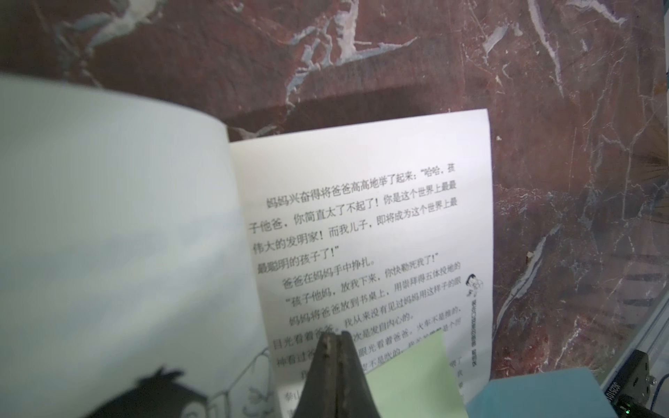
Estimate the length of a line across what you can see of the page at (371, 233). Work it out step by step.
Actual size ~ 10.2 cm
Edges: (358, 125), (387, 360)
Apparent size = sqrt((387 - 358)**2 + (360 - 125)**2) = 237 px
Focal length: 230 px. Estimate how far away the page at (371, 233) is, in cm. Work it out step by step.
Depth = focal length * actual size / apparent size = 230 * 10.2 / 237 = 9.9 cm
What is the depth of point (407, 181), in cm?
10.7
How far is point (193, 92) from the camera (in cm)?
9.6
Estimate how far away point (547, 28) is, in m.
0.197
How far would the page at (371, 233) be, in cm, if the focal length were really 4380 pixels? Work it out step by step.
Depth = focal length * actual size / apparent size = 4380 * 10.2 / 237 = 188.5 cm
